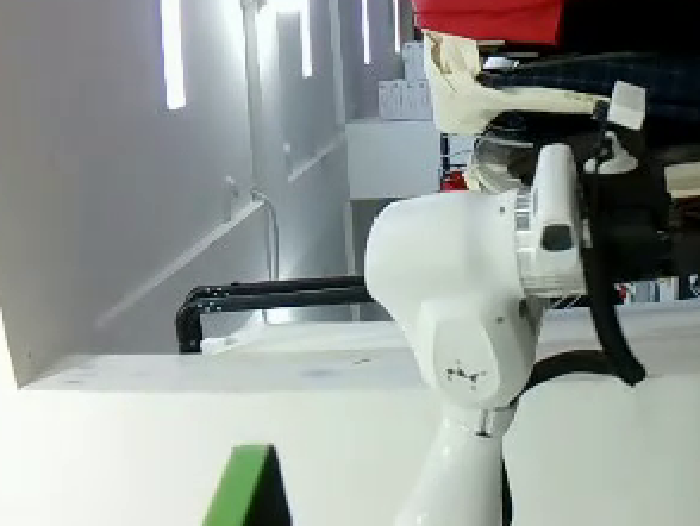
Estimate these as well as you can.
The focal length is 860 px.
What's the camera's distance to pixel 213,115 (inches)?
135.2 inches
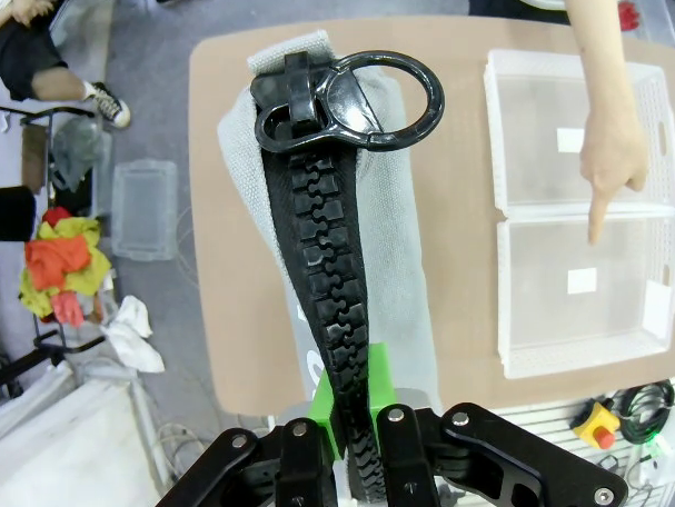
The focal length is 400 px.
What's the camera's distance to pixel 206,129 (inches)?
21.8 inches
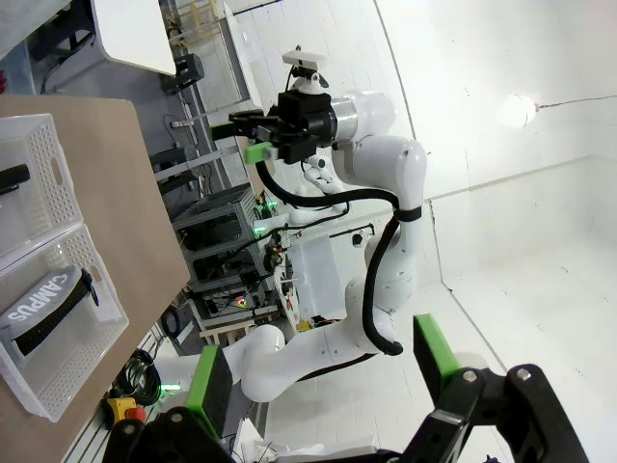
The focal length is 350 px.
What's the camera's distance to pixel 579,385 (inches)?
88.8 inches
